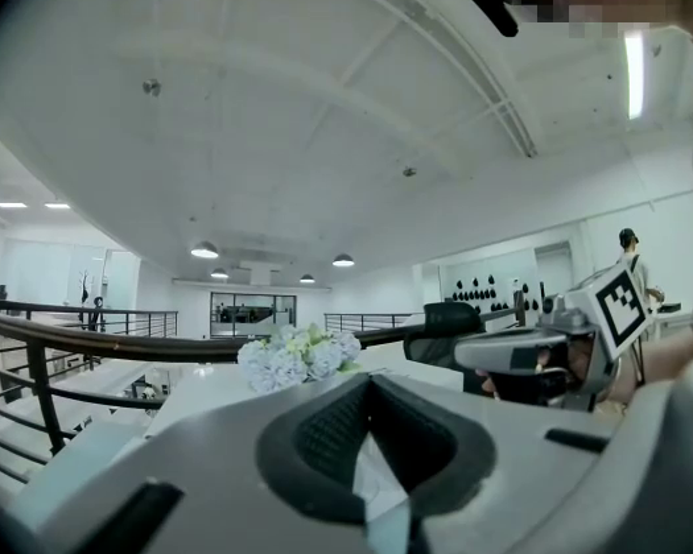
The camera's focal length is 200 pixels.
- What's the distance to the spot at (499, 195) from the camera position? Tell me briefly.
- That's 2.62 metres.
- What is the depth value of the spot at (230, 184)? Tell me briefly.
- Roughly 3.41 metres.
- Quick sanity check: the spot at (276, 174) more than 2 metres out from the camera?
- Yes.
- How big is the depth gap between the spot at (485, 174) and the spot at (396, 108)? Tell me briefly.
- 0.76 metres, approximately.
